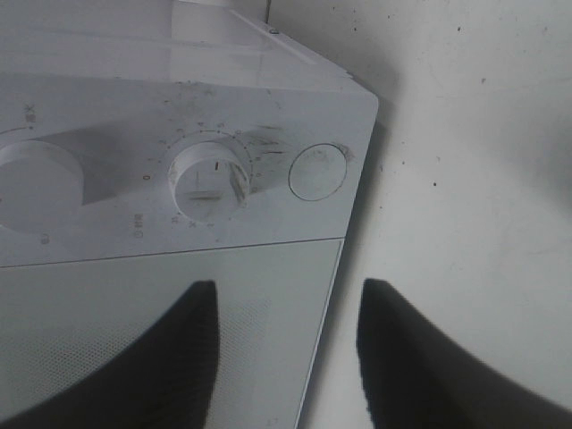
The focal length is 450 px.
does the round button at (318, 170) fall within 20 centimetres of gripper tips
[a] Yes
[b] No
a
